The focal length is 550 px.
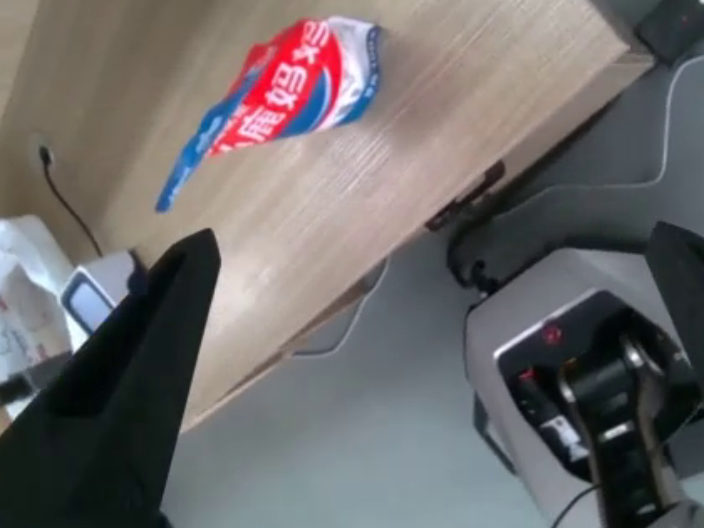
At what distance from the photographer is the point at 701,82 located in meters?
0.885

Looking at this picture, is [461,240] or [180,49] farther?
[461,240]

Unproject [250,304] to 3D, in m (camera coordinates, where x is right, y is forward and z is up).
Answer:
(-0.103, 0.576, -0.042)

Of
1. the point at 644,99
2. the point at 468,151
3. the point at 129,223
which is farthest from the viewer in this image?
the point at 644,99

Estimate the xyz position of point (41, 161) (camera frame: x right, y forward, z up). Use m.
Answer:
(-0.397, 0.731, 0.131)

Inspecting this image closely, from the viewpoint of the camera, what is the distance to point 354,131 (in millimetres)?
446

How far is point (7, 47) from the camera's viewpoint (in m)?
0.632

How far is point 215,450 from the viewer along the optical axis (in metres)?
1.958

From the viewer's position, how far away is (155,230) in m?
0.635

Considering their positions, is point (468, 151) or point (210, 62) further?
point (210, 62)

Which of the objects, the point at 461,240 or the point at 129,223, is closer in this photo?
the point at 129,223

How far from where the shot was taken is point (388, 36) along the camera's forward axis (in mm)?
408

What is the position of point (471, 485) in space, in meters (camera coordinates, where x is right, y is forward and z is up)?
(0.315, 1.393, -0.577)

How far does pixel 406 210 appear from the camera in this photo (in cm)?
43.8

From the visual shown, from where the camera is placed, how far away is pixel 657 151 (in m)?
0.946

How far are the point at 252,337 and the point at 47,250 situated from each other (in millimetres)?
335

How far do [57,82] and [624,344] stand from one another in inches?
37.90

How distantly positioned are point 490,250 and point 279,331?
0.729 metres

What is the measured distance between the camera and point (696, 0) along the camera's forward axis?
2.653 ft

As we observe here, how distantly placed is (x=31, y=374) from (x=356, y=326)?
0.813 metres

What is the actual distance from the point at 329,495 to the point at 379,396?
453 mm

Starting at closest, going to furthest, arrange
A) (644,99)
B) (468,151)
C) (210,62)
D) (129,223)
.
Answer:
(468,151) < (210,62) < (129,223) < (644,99)

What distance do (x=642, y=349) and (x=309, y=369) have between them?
2.979 ft
